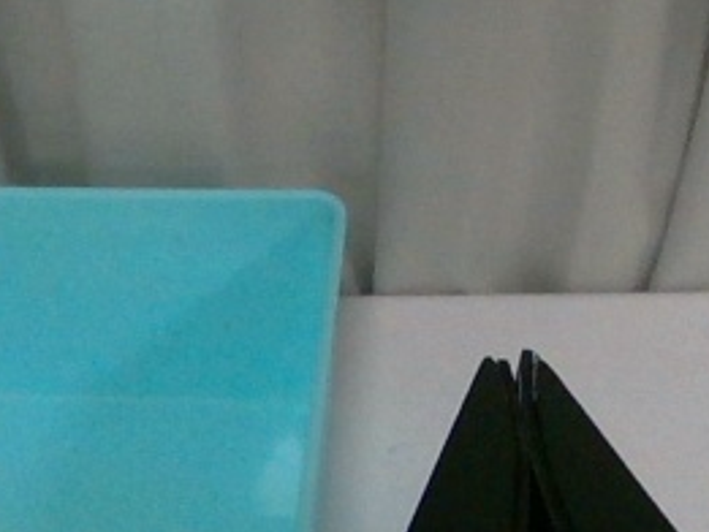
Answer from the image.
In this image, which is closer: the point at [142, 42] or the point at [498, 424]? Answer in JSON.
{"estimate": "point at [498, 424]"}

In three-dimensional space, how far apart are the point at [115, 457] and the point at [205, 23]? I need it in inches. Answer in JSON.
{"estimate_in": 6.7}

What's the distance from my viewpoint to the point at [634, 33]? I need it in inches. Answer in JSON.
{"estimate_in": 15.7}

